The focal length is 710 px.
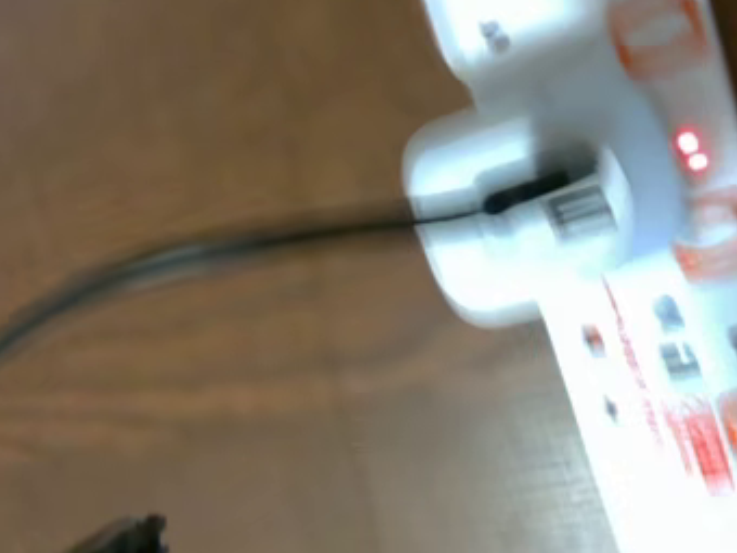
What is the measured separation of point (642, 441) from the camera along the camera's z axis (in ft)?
0.63

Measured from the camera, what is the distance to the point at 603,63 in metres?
0.17

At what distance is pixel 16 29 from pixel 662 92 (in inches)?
10.60

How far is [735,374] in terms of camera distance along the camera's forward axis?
0.571ft

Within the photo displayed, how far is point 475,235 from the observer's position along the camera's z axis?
0.17 metres

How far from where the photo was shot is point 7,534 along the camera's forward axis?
0.43 meters

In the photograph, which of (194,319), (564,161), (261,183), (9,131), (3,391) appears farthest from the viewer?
(3,391)

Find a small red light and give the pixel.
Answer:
(690,146)

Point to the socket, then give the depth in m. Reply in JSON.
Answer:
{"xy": [668, 319], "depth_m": 0.179}

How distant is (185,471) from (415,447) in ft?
0.41

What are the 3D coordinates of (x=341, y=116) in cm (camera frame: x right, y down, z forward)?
(-0.8, -5.5, 24.7)

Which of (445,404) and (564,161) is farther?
(445,404)

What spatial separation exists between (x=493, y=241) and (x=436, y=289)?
80 mm

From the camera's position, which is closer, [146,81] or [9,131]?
[146,81]

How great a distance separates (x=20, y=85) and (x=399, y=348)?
0.20 metres

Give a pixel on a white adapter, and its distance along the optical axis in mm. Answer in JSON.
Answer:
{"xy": [506, 211], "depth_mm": 161}

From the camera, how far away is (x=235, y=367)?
30.5cm

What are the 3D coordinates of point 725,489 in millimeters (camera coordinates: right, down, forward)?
(100, 60, 182)

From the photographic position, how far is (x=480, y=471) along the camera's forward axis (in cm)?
25.4

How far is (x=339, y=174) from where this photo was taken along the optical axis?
0.25 m
